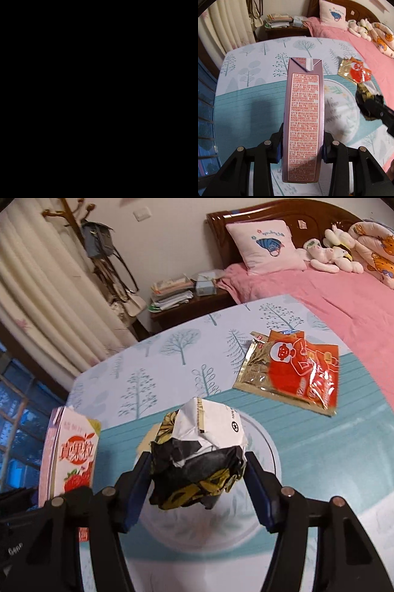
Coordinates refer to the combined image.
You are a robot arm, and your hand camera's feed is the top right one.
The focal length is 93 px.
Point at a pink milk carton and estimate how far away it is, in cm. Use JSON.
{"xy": [304, 117], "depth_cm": 8.6}
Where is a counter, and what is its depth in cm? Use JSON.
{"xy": [248, 108], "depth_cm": 21.8}
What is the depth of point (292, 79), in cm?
9.3
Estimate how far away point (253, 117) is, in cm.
21.2
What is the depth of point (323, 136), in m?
0.084
